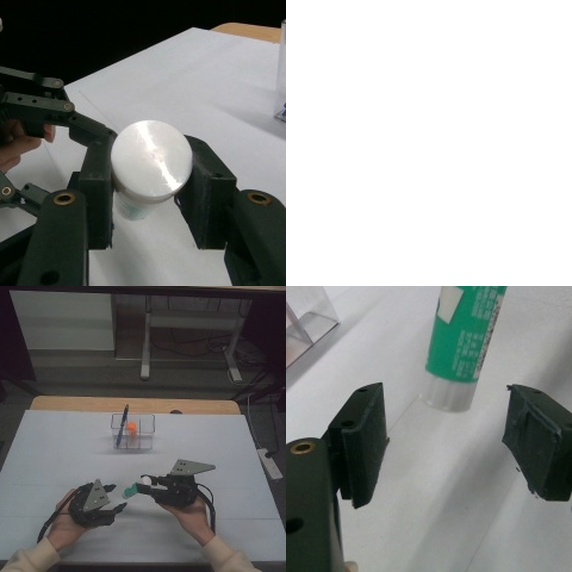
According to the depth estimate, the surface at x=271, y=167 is 241 mm from the camera.
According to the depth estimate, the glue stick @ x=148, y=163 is 86 mm from the camera.
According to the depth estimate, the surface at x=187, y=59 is 455 mm from the camera.
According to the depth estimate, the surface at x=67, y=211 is 62 mm from the camera.
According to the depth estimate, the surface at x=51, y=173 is 297 mm from the camera.
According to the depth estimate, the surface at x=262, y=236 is 59 mm from the camera.
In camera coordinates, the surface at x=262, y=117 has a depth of 296 mm.
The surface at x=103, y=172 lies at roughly 76 mm from the camera.
